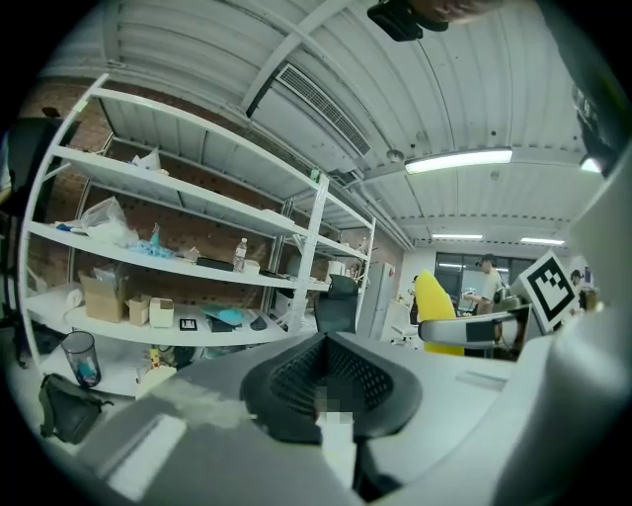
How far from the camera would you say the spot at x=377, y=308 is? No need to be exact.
Around 222 centimetres.
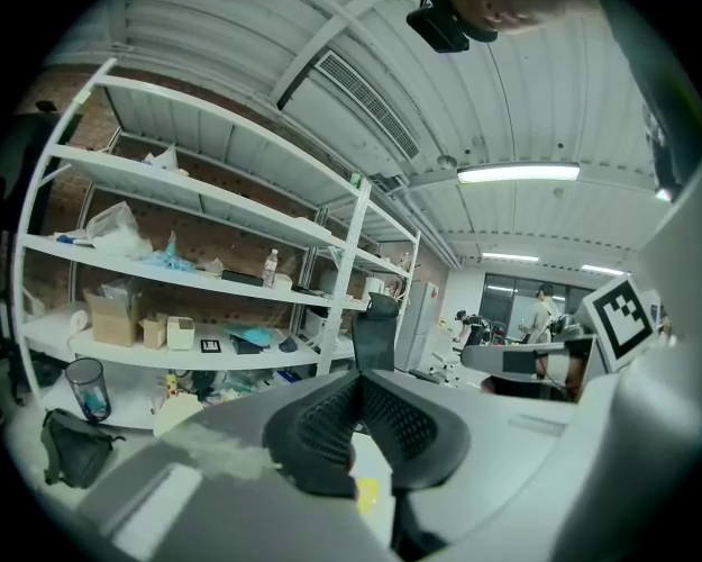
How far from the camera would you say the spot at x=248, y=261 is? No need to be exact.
Around 125 centimetres.
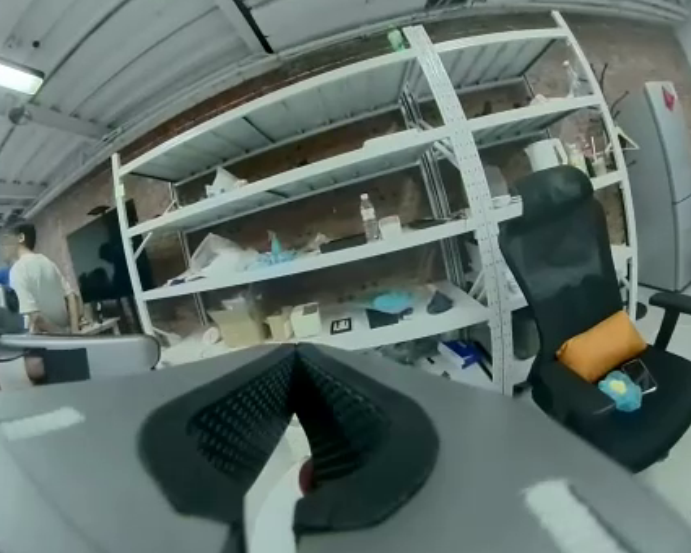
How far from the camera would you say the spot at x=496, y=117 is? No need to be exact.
Around 86 centimetres.
